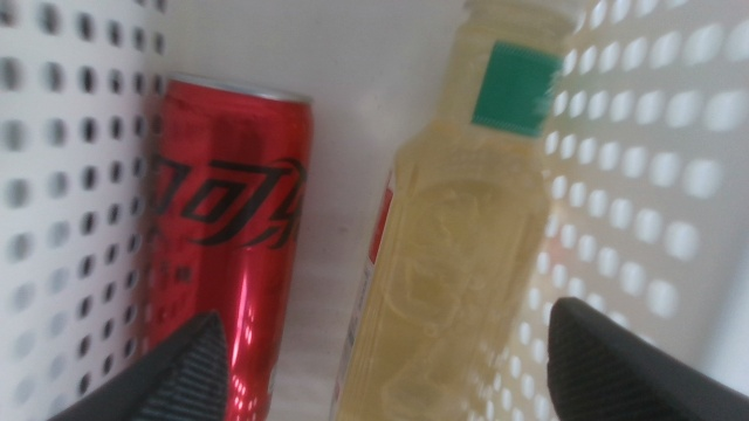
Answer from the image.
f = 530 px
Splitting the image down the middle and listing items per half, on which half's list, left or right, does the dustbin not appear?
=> right
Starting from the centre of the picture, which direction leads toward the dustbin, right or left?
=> left
